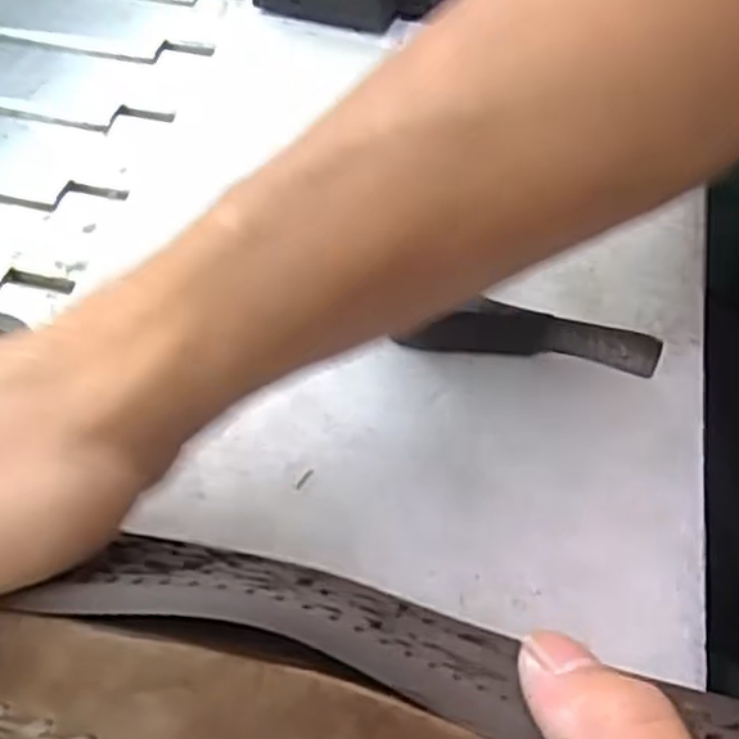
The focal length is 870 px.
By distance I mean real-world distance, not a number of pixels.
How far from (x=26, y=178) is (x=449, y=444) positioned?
0.300 meters

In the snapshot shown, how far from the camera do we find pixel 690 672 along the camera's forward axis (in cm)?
27.4

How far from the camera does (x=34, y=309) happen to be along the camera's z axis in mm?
426

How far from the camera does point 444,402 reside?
32.5cm

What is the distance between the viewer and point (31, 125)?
50.4 cm

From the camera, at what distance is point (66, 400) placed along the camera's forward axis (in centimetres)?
20.0

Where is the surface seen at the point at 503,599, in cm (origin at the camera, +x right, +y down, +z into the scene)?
(4.4, 7.2, 28.6)

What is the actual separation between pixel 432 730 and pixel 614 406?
0.542ft

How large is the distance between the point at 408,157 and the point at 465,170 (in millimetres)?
16

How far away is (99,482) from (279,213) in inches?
2.92

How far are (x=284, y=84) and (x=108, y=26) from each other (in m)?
0.169

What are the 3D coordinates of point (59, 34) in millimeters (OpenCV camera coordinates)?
(-196, -216, 548)

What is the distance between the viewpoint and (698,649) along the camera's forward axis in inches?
10.94

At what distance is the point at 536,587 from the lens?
11.31 inches

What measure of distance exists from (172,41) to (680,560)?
0.433 metres

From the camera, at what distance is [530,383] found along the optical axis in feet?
1.077

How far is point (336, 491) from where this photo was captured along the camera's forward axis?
309 millimetres

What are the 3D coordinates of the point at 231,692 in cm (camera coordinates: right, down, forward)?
(-2.8, 6.5, 19.0)
